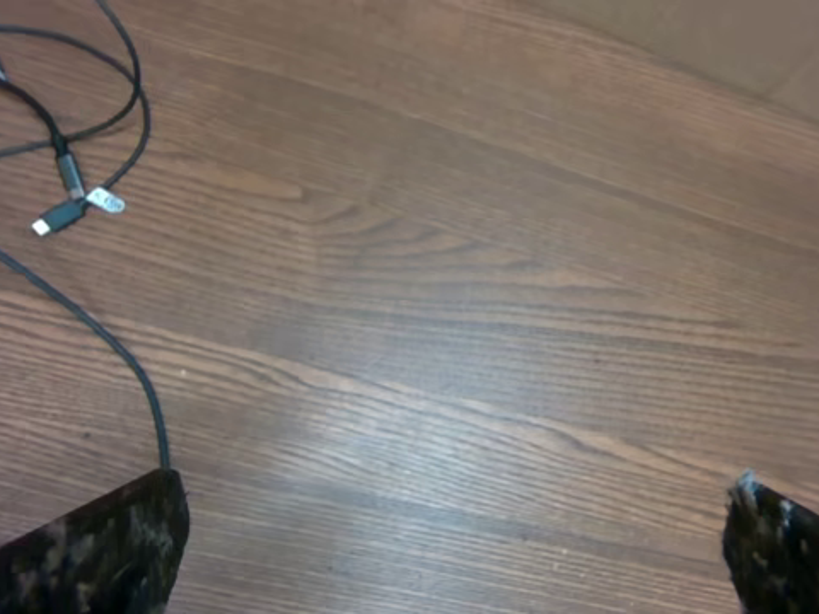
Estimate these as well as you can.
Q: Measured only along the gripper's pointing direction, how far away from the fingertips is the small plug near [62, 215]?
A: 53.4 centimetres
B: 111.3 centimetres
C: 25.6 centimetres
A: C
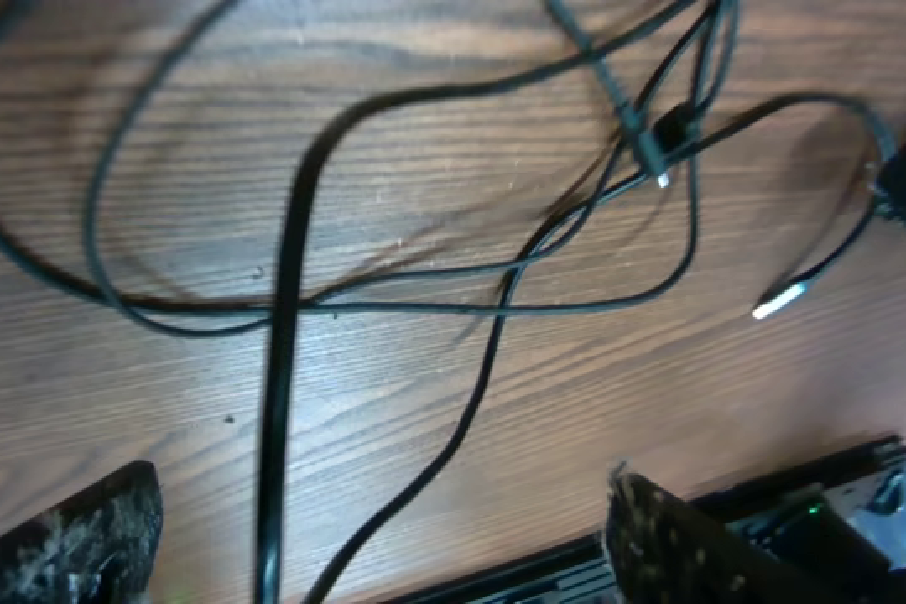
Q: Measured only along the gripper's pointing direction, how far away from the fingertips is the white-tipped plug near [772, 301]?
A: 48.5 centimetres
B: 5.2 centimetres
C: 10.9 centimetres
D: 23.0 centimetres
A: D
